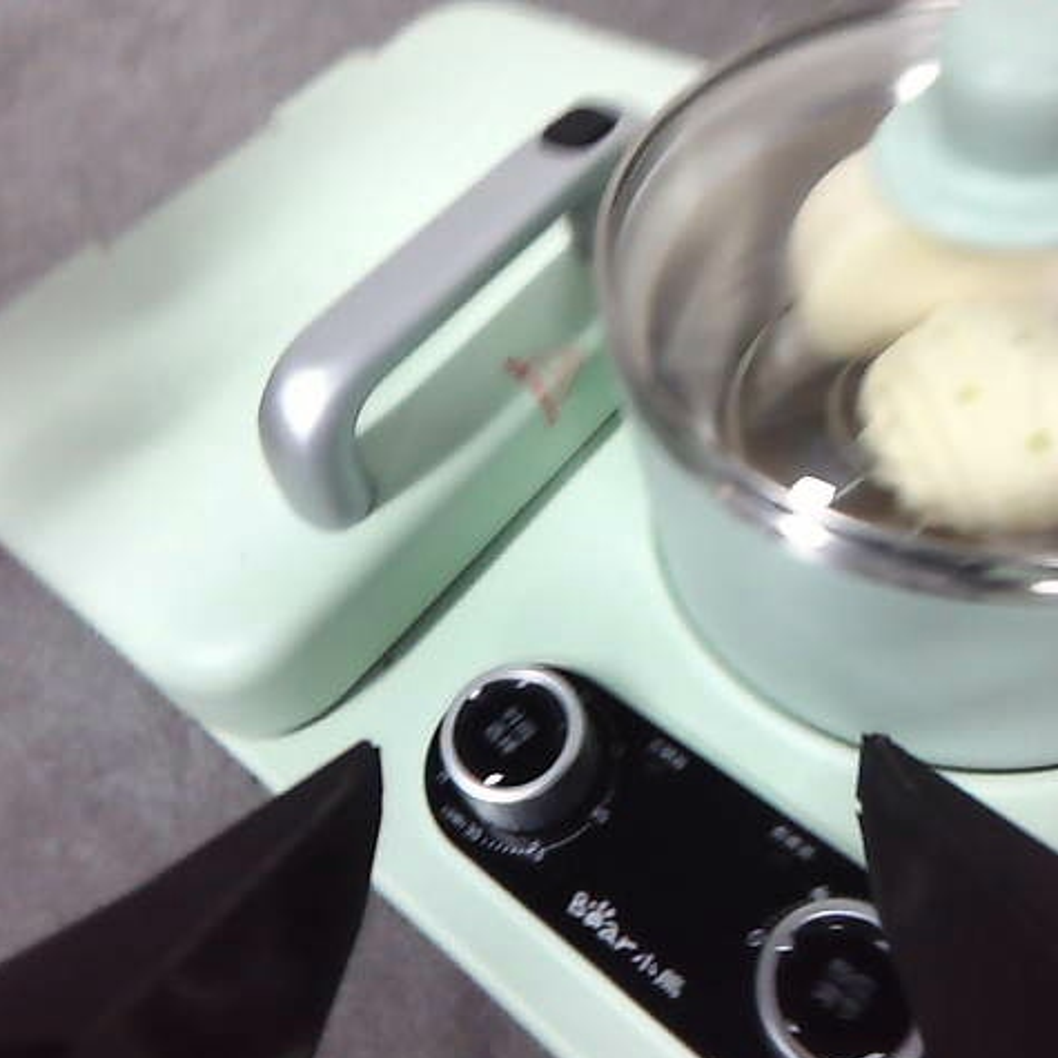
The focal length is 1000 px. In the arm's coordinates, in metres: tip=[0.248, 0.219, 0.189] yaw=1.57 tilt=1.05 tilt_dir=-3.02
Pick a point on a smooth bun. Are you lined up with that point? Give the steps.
Smooth bun: pixel (878, 263)
Spot straight below the gripper: (719, 994)
Offset right in the picture ≈ 0.051 m
Offset up in the picture ≈ 0.138 m
Picture right, in the arm's axes = (cos(yaw), sin(yaw)) = (cos(1.57), sin(1.57)) = (0.001, 1.000)
Picture up, in the arm's axes = (-sin(yaw), cos(yaw)) = (-1.000, 0.001)
Move = offset right × picture right + offset up × picture up = 0.051 × (0.001, 1.000) + 0.138 × (-1.000, 0.001) = (-0.138, 0.051) m
Target = tip + move = (0.248, 0.219) + (-0.138, 0.051) = (0.110, 0.270) m
Distance to move = √((-0.138)² + 0.051²) = 0.147 m
Lined up (within 0.02 m)? 0.147 ≥ 0.02, so no
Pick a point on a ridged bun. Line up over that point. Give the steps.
Ridged bun: pixel (996, 417)
Spot straight below the gripper: (719, 994)
Offset right in the picture ≈ 0.067 m
Offset up in the picture ≈ 0.089 m
Picture right, in the arm's axes = (cos(yaw), sin(yaw)) = (cos(1.57), sin(1.57)) = (0.001, 1.000)
Picture up, in the arm's axes = (-sin(yaw), cos(yaw)) = (-1.000, 0.001)
Move = offset right × picture right + offset up × picture up = 0.067 × (0.001, 1.000) + 0.089 × (-1.000, 0.001) = (-0.089, 0.067) m
Target = tip + move = (0.248, 0.219) + (-0.089, 0.067) = (0.159, 0.286) m
Distance to move = √((-0.089)² + 0.067²) = 0.111 m
Already lined up (within 0.02 m)? 0.111 ≥ 0.02, so no
